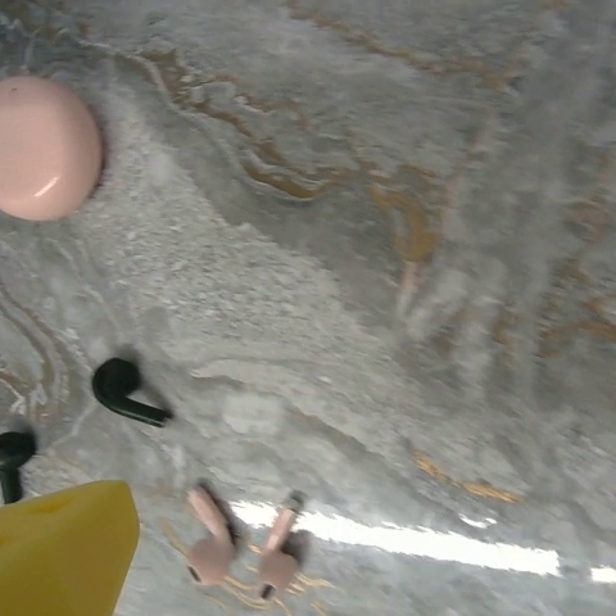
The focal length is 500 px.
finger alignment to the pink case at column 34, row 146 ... Left: 0.12 m, up: 0.05 m
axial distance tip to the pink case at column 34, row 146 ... 0.11 m
